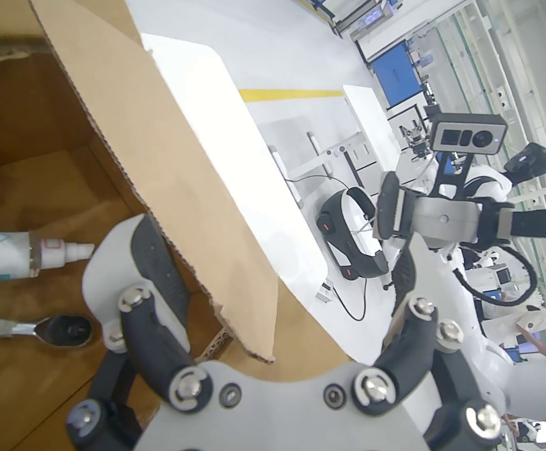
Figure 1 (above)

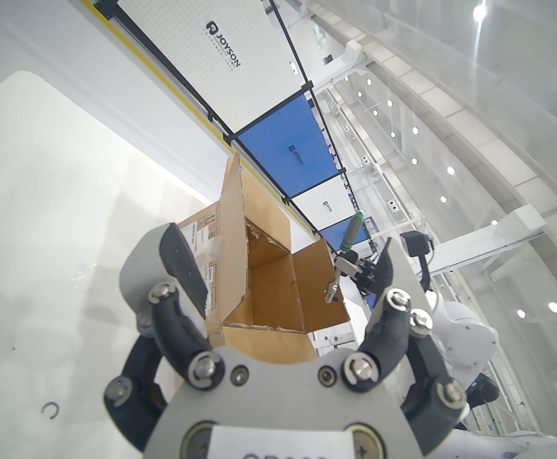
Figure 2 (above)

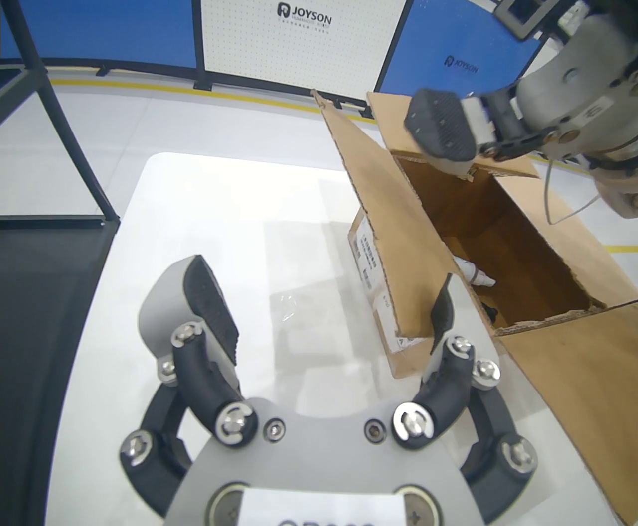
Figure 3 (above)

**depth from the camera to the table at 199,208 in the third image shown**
Close to 36.9 cm.

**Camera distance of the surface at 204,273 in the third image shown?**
Estimated at 9.9 cm.

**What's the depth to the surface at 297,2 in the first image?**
The camera is 329.3 cm from the surface at 297,2 in the first image.

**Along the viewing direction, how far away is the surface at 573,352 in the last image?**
16.8 cm.

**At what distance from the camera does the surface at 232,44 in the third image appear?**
It's about 173.0 cm away.

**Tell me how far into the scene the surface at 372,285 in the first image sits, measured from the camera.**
Its depth is about 230.8 cm.

